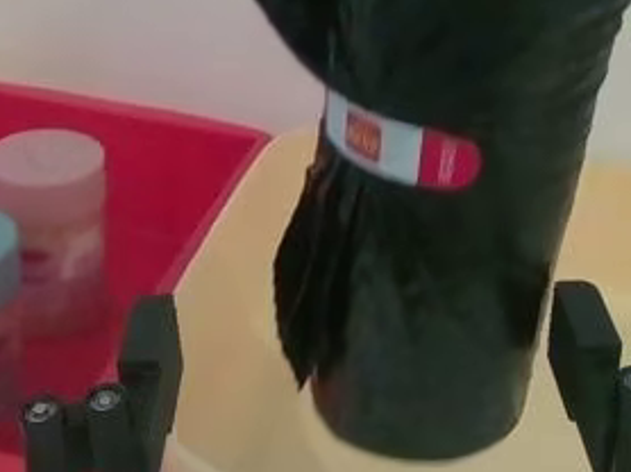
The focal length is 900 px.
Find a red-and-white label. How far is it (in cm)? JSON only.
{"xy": [405, 153], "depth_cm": 14.8}
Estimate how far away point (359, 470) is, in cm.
35.4
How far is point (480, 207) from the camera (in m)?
0.15
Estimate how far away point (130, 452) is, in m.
0.14
